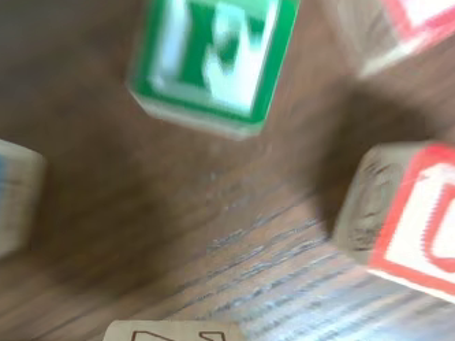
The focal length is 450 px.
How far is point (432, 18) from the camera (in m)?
0.09
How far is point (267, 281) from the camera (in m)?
0.13
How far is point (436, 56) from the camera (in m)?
0.12
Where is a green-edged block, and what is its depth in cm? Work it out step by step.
Position in the image: (209, 58)
Edge pixels: (145, 31), (280, 66)
Size in pixels = sqrt((280 - 145)^2 + (66 - 31)^2) = 139 px
True size: about 3.0 cm
Distance = focal length * true size / size in pixels = 450 * 3.0 / 139 = 9.7 cm
